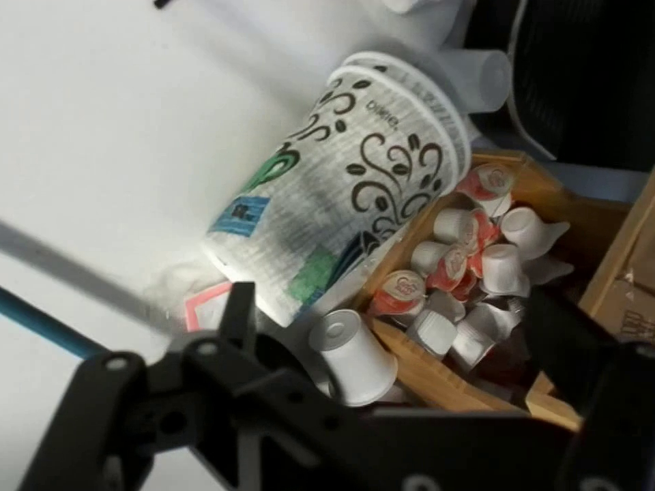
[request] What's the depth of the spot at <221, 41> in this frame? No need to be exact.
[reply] 9 inches
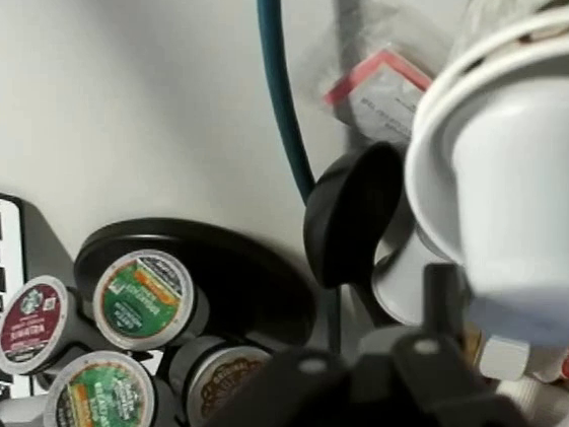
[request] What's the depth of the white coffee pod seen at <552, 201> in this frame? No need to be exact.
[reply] 6 inches
